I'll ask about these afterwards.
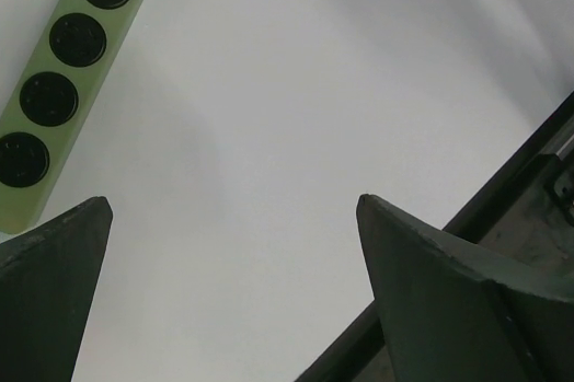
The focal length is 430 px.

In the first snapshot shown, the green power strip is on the left.
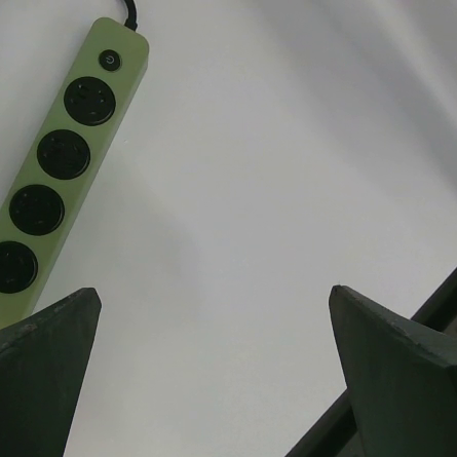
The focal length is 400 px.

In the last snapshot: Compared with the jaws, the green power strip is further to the left in the image.
